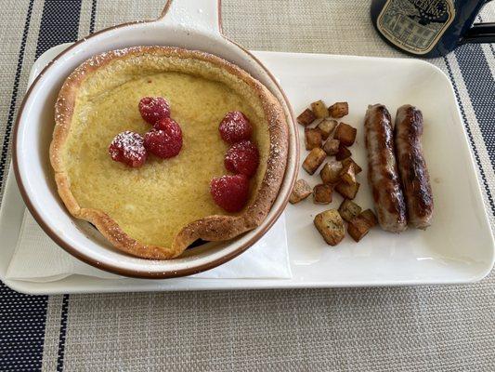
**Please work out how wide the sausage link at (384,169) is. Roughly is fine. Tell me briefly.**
21 millimeters wide.

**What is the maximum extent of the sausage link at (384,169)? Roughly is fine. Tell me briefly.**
Estimated 94 millimeters.

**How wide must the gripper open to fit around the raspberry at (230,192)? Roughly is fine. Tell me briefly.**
24 millimeters

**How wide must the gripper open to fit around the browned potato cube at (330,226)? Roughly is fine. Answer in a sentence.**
That'd be about 18 millimeters.

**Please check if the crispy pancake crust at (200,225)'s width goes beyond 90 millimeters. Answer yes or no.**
Yes

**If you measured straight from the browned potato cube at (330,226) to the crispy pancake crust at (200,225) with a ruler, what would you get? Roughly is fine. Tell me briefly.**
Estimated: 108 millimeters.

